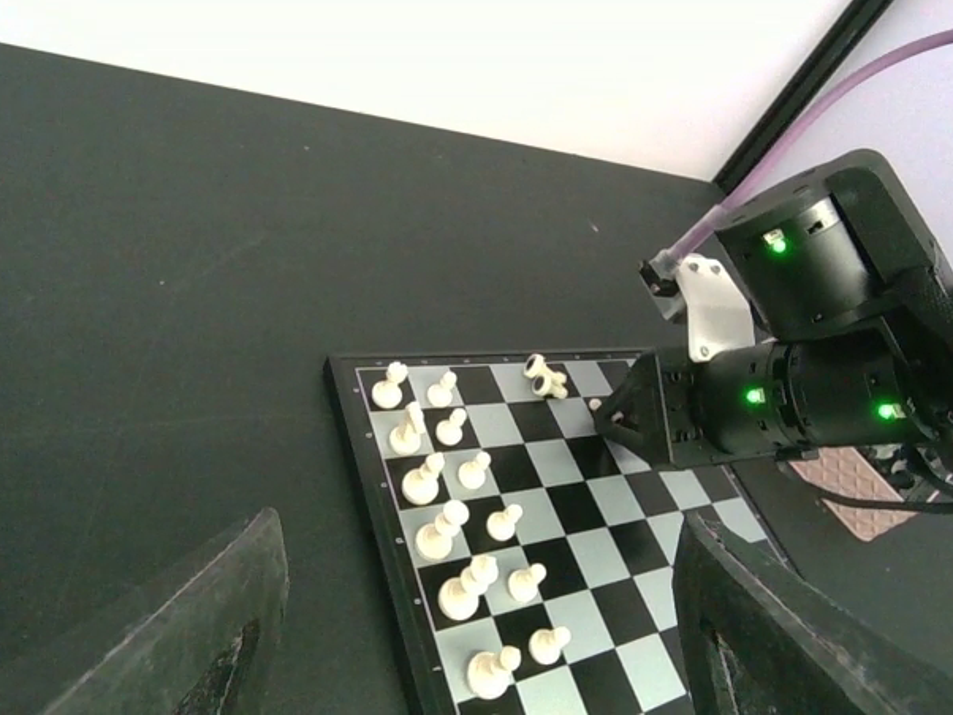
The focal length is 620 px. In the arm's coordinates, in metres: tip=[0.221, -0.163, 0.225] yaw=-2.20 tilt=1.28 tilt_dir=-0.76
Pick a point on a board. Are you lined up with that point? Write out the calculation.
Board: at (600, 521)
Where the gripper would land if it went straight down: below the picture
Gap right in the picture ≈ 0.163 m
Gap up in the picture ≈ 0.150 m
Picture right, in the arm's axes = (cos(yaw), sin(yaw)) = (cos(-2.20), sin(-2.20)) = (-0.589, -0.808)
Picture up, in the arm's axes = (-sin(yaw), cos(yaw)) = (0.808, -0.589)
Move = gap right × picture right + gap up × picture up = 0.163 × (-0.589, -0.808) + 0.150 × (0.808, -0.589) = (0.025, -0.220) m
New position = tip + move = (0.221, -0.163) + (0.025, -0.220) = (0.246, -0.383) m
Length of the move = √(0.025² + (-0.220)²) = 0.221 m
Lined up (within 0.02 m)? 0.221 ≥ 0.02, so no
